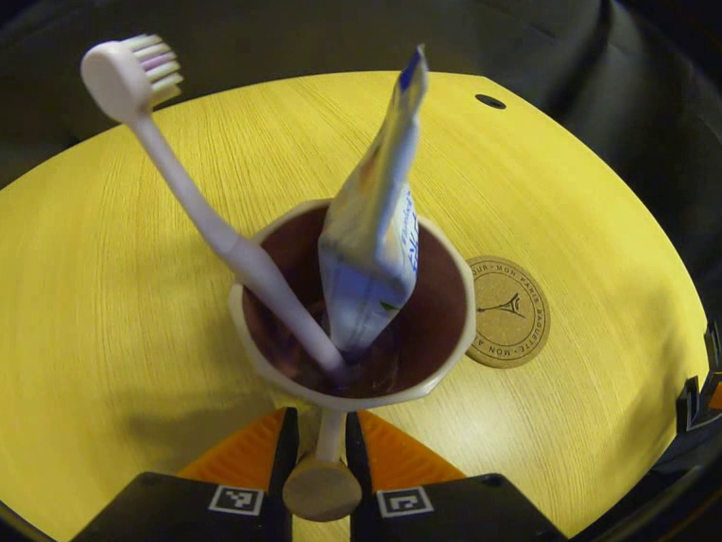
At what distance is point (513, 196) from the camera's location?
264mm

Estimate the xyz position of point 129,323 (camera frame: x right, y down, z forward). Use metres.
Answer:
(-0.154, 0.040, 0.157)

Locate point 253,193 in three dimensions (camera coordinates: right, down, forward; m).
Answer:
(-0.085, -0.072, 0.225)

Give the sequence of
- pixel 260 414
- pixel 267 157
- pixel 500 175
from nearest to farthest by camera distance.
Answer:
pixel 260 414, pixel 267 157, pixel 500 175

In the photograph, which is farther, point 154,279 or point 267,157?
point 267,157

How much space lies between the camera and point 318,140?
0.878 ft

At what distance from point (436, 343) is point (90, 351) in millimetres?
219

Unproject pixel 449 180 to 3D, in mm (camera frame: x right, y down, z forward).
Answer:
(83, -94, 260)

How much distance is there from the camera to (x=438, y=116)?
32.2 centimetres

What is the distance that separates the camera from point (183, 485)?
0.052 m

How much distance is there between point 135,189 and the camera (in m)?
0.213

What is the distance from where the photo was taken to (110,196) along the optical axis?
20.6 cm

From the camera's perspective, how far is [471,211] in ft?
0.799

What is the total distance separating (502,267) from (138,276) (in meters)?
0.273

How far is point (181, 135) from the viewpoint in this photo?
257 mm

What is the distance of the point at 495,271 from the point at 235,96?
0.376 meters

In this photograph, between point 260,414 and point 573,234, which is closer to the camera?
point 260,414

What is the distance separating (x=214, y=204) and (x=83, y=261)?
129mm

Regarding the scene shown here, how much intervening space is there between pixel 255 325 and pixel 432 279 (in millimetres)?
62

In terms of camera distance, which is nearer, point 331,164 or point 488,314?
point 488,314

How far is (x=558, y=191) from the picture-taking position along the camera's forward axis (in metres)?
0.285

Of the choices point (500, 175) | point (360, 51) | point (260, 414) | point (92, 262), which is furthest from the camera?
point (360, 51)

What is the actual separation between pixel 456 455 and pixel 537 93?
2.542ft
